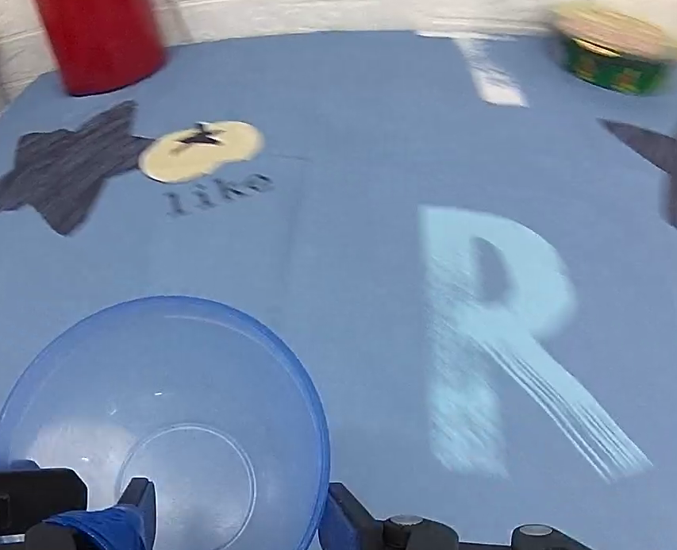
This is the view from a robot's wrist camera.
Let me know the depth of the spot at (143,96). approx. 62.2cm
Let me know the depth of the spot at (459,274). approx. 38.0cm
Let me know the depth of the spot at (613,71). approx. 55.6cm
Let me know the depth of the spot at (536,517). approx. 25.8cm
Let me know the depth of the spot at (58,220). approx. 45.8cm
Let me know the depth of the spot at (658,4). approx. 63.6cm
